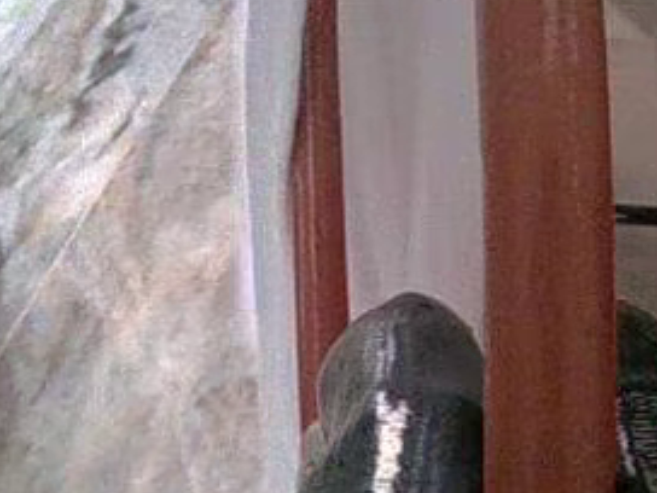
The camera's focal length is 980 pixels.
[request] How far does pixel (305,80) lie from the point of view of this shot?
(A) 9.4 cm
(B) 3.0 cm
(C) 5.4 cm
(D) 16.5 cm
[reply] (D) 16.5 cm
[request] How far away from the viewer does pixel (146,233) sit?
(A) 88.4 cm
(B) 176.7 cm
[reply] (A) 88.4 cm
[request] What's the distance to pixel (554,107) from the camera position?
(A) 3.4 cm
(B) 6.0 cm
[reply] (B) 6.0 cm
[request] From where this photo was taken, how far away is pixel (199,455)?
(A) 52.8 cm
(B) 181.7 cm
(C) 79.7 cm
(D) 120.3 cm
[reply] (C) 79.7 cm
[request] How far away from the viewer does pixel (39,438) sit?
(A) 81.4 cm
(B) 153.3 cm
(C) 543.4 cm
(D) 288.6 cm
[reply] (A) 81.4 cm
